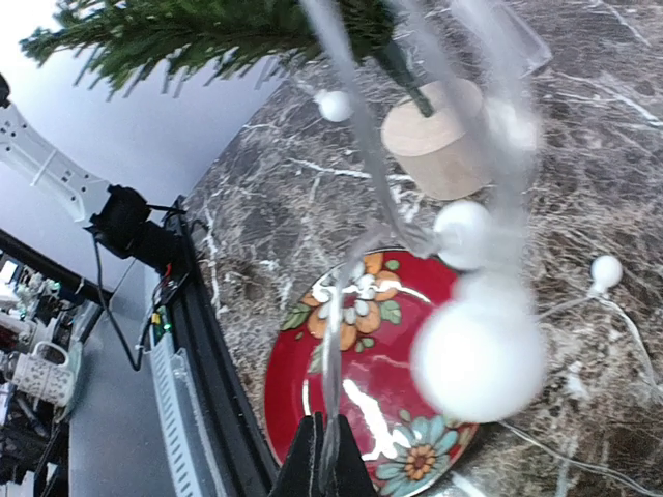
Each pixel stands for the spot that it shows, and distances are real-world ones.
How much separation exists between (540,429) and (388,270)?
0.132m

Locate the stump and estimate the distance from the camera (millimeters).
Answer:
(440, 140), 199 millimeters

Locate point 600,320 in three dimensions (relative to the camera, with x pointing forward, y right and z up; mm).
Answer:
(133, 135, -34)

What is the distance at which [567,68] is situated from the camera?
0.210m

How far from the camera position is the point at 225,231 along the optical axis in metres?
0.446

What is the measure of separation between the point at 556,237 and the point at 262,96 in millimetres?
647

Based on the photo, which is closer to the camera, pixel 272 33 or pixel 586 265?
pixel 272 33

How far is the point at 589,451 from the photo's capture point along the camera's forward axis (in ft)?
0.351

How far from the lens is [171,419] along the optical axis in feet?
1.035

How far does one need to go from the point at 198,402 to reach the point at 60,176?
1.053 feet

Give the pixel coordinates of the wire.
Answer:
(334, 342)

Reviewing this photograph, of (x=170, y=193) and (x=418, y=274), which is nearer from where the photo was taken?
(x=418, y=274)

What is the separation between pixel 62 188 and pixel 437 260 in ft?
1.426

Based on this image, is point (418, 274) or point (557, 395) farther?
point (418, 274)

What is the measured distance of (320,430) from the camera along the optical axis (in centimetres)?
8.5

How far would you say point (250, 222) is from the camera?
0.412m

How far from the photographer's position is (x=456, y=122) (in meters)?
0.198

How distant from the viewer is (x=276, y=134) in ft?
1.648

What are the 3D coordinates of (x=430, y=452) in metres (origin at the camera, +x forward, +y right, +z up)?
(0.148, 0.053, -0.099)
